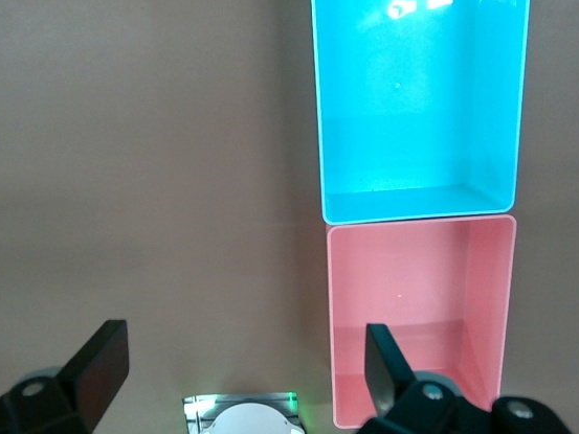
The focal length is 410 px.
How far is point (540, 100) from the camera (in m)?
0.57
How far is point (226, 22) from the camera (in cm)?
54.6
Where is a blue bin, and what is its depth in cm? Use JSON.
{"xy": [419, 16], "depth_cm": 54.5}
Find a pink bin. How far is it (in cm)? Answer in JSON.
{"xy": [428, 277], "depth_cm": 64.2}
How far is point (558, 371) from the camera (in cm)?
68.6
